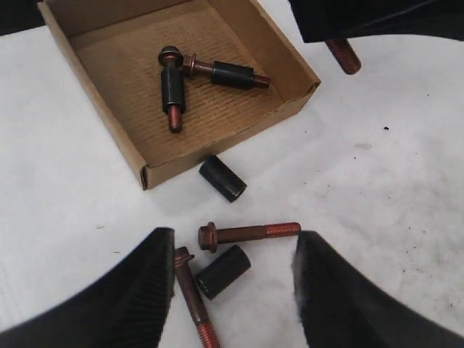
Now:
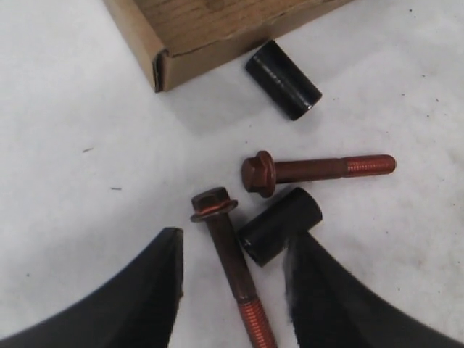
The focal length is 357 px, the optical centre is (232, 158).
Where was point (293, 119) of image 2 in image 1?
[231, 202]
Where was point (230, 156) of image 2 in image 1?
[191, 228]
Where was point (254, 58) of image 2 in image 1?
[203, 166]
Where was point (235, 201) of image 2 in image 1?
[193, 255]
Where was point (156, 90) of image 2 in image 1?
[144, 189]
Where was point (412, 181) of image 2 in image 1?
hidden
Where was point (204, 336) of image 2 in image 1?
out of view
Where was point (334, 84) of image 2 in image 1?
[258, 179]
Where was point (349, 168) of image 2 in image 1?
[268, 232]
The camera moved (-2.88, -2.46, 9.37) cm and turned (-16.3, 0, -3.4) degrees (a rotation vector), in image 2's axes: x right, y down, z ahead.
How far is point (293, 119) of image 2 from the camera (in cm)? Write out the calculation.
Match in image 1: (231, 202)
Lens distortion: small
Without the rotation = (231, 202) rotated by (16.3, 0, 3.4) degrees = (231, 100)
Parallax in x = 231 - 293 = -62 px
Pixels from centre = 231 - 232 = -1 px
Depth = (focal length × move right - pixels from centre × move ahead) / parallax = (357 × (-2.88) - (-1) × 9.37) / (-62) = (-1028.16 - (-9.37)) / (-62) = -1018.79 / (-62) = 16.4 cm
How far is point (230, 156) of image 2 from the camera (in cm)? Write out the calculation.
Match in image 1: (191, 228)
Lens distortion: small
Without the rotation = (191, 228) rotated by (16.3, 0, 3.4) degrees = (191, 123)
Parallax in x = 191 - 230 = -39 px
Pixels from centre = 191 - 232 = -41 px
Depth = (focal length × move right - pixels from centre × move ahead) / parallax = (357 × (-2.88) - (-41) × 9.37) / (-39) = (-1028.16 - (-384.17)) / (-39) = -643.99 / (-39) = 16.5 cm
